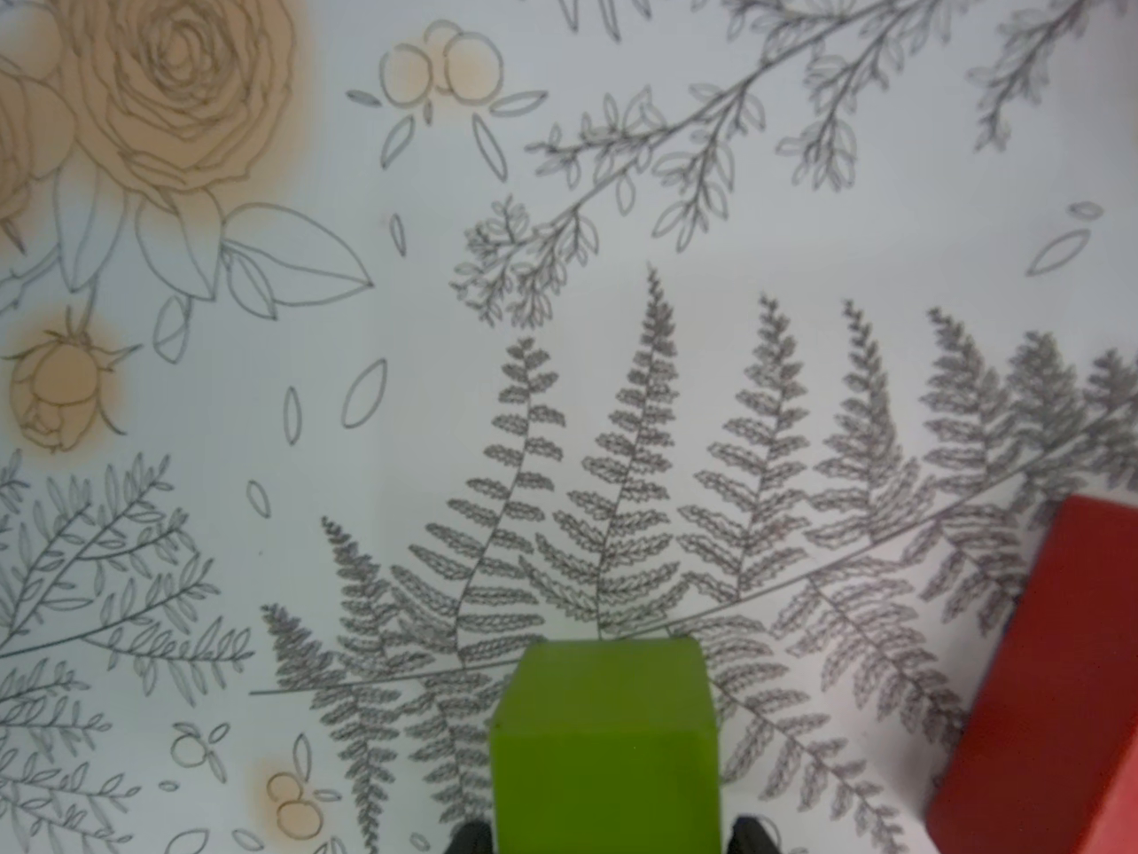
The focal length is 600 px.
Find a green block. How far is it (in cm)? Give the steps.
Location: (606, 795)
Opposite edges: (498, 847), (719, 840)
Size in pixels = sqrt((719 - 498)**2 + (847 - 840)**2) = 221 px
True size ~ 2.9 cm
Distance from the camera = focal length * true size / size in pixels = 600 * 2.9 / 221 = 7.9 cm
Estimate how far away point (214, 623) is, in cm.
11.0
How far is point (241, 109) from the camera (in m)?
0.095
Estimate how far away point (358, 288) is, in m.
0.098
